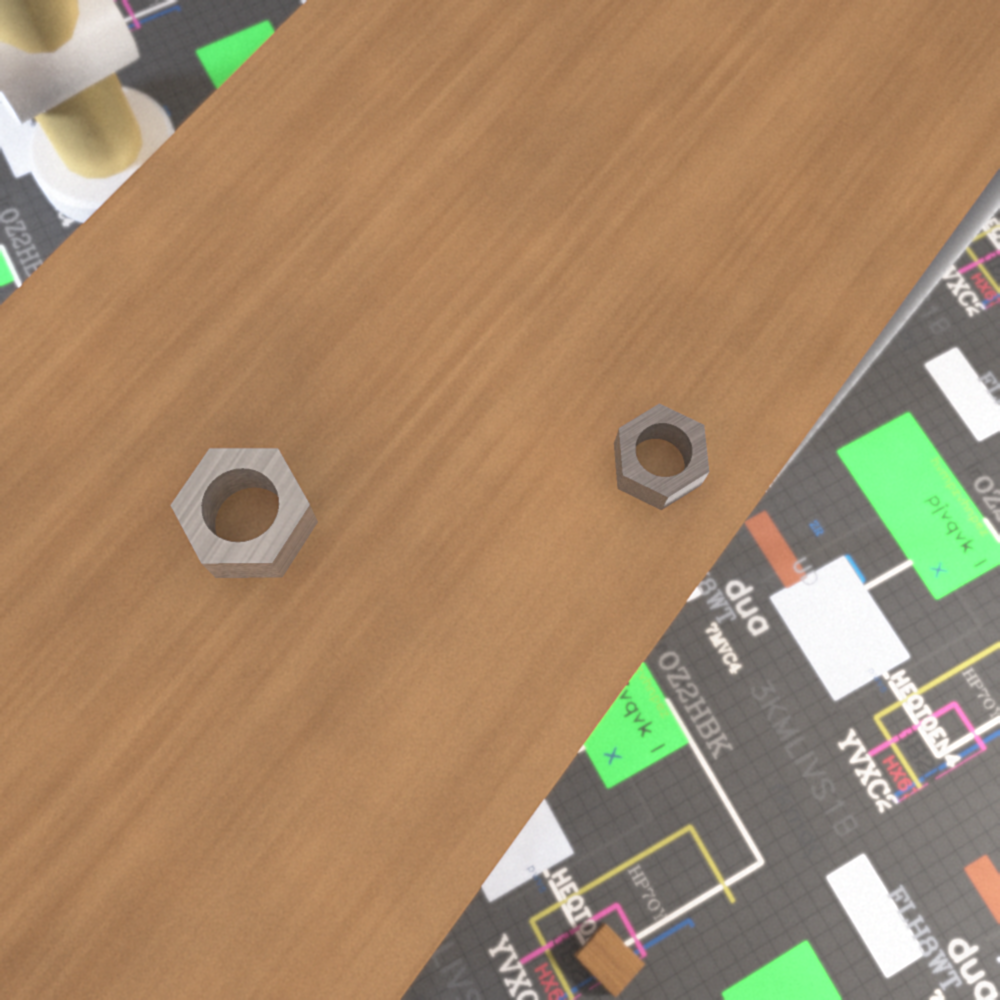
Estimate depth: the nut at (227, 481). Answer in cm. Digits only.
24.6

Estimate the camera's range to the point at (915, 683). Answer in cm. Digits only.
87.3

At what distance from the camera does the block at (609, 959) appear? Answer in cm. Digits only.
79.4

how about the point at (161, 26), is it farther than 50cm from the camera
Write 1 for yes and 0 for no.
1

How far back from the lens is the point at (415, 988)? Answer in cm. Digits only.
80.0

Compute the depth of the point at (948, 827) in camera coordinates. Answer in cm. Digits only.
84.1

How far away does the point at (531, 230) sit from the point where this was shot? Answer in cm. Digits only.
27.5

